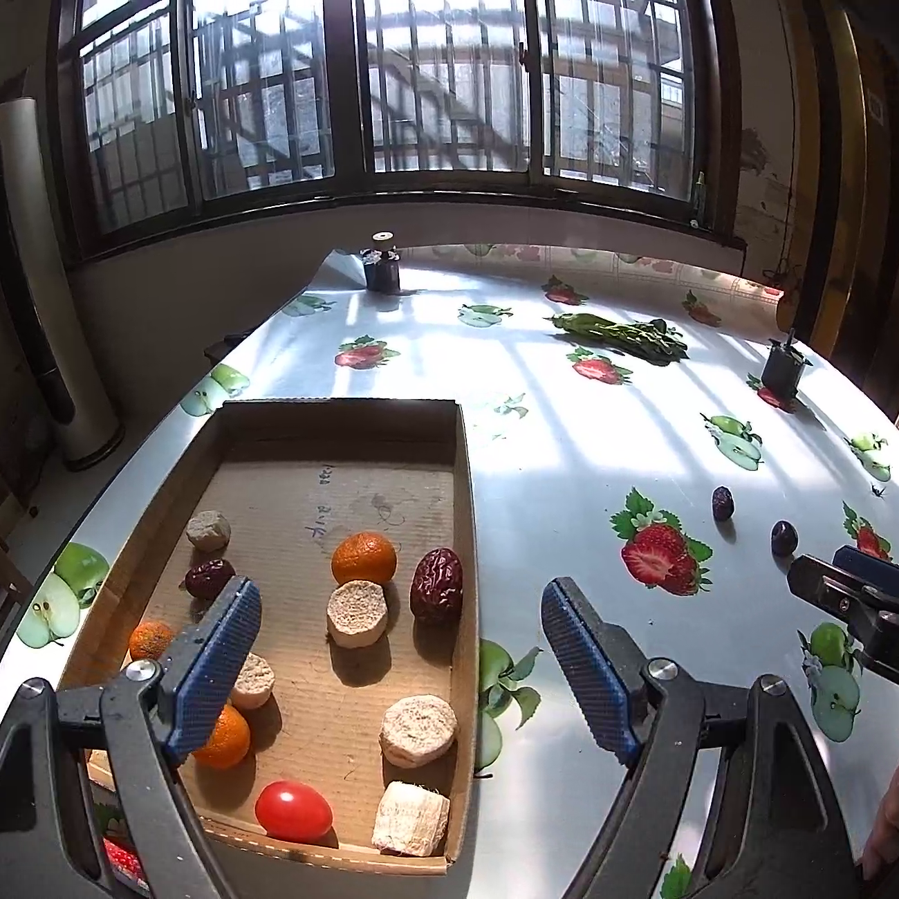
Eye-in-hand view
> distance from the wrinkled red date at (437,585) to the cherry tomato at (294,811)?
13.0 cm
> How wide do my fingers need to spread to hold the wrinkled red date?
2.6 cm
> What's the range from the camera to the shallow cardboard tray?
25.9 cm
